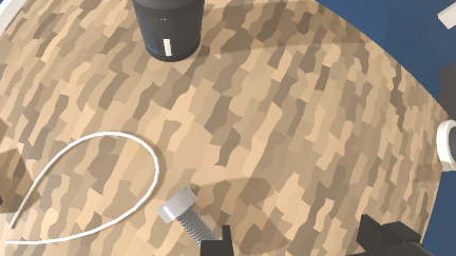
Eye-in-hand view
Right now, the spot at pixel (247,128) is 143 millimeters from the gripper tips.
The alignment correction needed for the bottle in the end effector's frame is 89 millimeters left and 157 millimeters up.
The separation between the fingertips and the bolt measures 109 millimeters.
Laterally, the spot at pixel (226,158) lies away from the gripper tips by 40 millimeters left.
